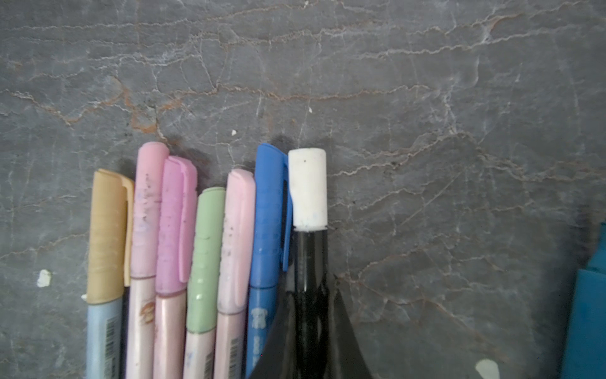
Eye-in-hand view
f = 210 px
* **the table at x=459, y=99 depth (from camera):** 9.7 centimeters
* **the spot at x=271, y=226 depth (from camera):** 9.0 centimeters
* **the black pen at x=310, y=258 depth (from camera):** 8.5 centimeters
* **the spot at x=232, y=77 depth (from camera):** 10.8 centimeters
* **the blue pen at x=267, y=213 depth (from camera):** 9.0 centimeters
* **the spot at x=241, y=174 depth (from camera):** 9.1 centimeters
